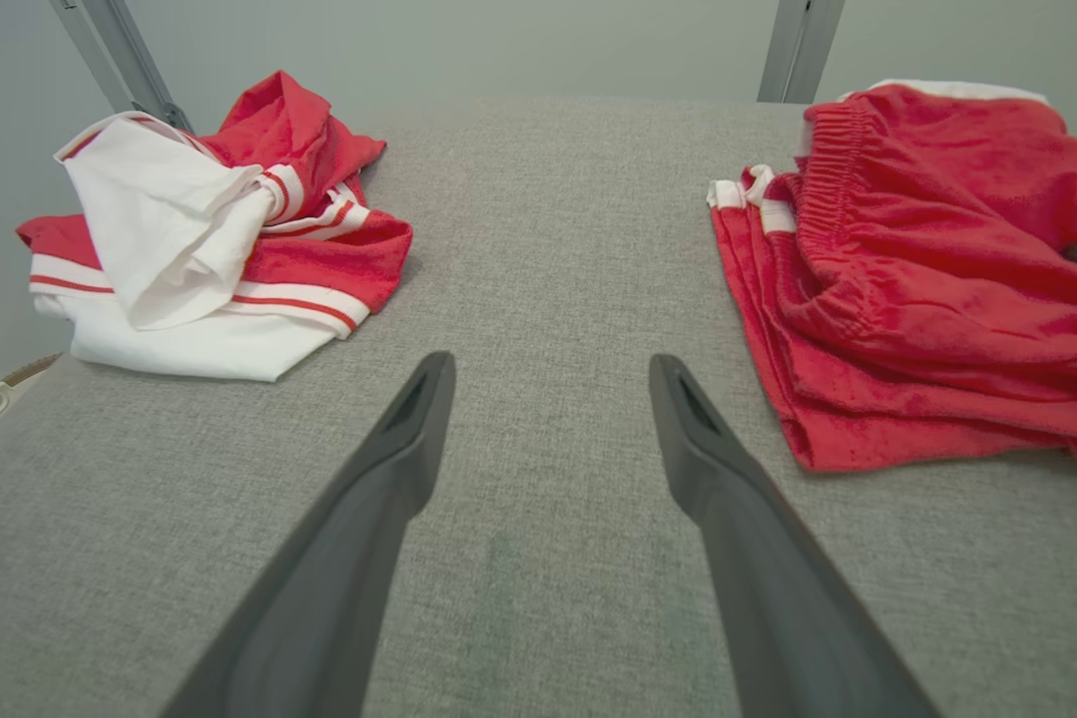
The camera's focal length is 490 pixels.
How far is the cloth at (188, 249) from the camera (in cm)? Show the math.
True size ≈ 15.2 cm
Endpoints: (31, 290), (365, 203)
Apparent size = √((365 − 31)² + (290 − 203)²) = 345 px
Depth = focal length × true size ÷ apparent size = 490 × 15.2 ÷ 345 = 21.6 cm
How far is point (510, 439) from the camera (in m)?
0.17
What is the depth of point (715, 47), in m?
0.62
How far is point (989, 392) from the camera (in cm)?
14.6
